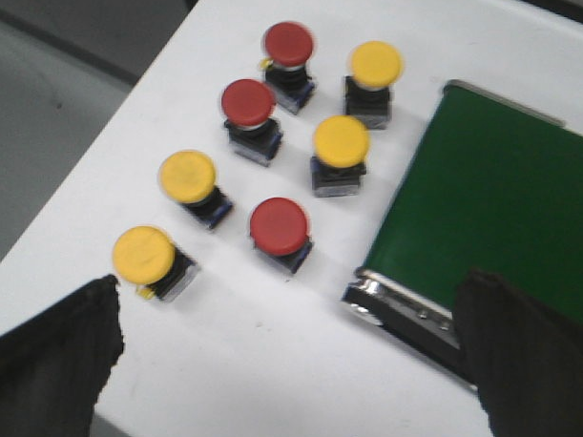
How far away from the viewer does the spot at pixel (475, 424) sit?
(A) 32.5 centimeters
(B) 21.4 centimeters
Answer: A
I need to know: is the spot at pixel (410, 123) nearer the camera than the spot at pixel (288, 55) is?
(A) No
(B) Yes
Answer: A
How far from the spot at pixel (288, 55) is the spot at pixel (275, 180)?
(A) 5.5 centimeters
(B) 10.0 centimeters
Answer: B
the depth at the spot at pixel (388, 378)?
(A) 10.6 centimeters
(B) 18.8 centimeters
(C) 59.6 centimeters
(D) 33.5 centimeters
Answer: D
